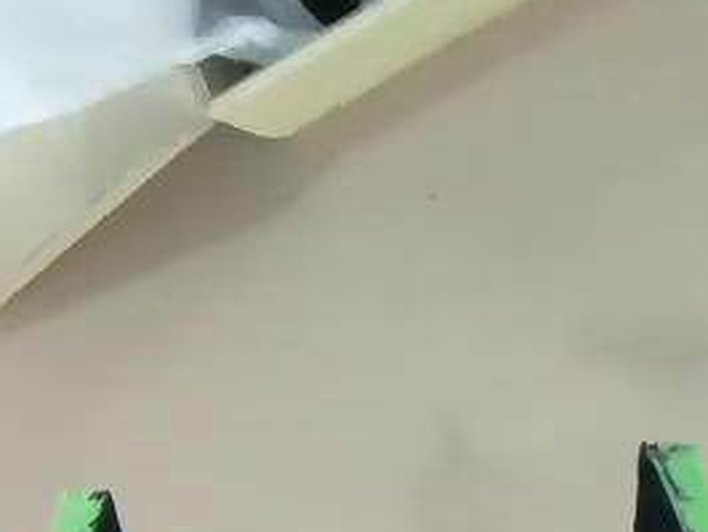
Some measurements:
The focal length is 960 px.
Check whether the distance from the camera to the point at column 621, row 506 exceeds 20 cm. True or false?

true

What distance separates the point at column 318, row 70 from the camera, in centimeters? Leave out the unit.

33.4

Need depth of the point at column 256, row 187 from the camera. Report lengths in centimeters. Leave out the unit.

43.8

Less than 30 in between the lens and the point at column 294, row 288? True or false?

true

